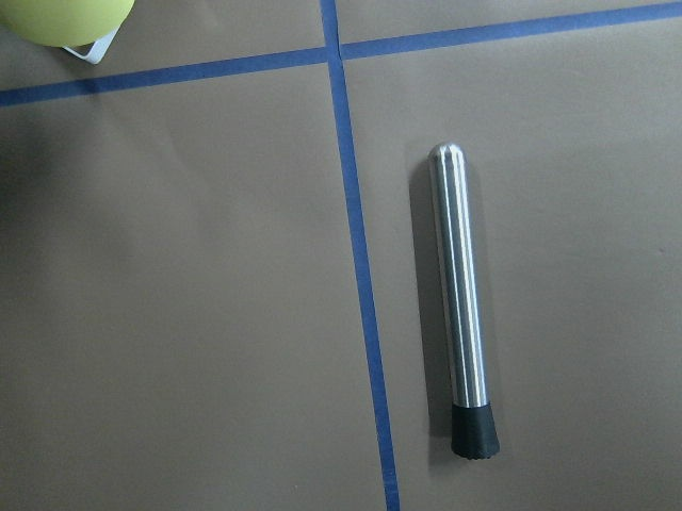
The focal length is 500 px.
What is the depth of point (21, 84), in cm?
31.8
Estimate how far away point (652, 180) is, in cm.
33.6
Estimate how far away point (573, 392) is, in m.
0.351
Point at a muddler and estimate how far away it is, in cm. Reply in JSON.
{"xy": [461, 310], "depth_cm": 32.4}
